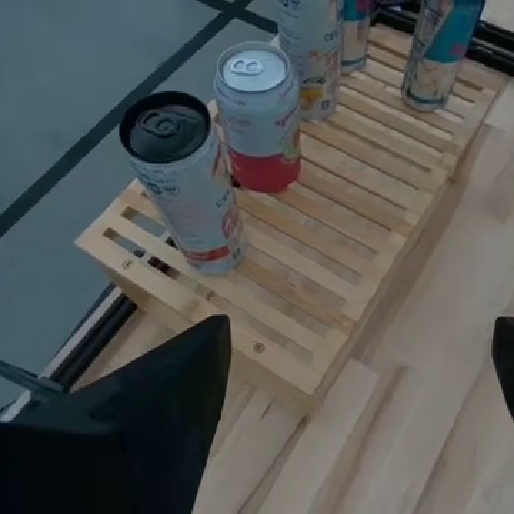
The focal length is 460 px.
Query: To line the hand up with the can located at (167, 130), how far left or right, and how far up or down?
Result: Jog 105 millimetres left and 35 millimetres up.
Query: Given the gripper's current pointing direction, how far ahead of the fingertips is the can located at (167, 130)?
Result: Still 186 millimetres.
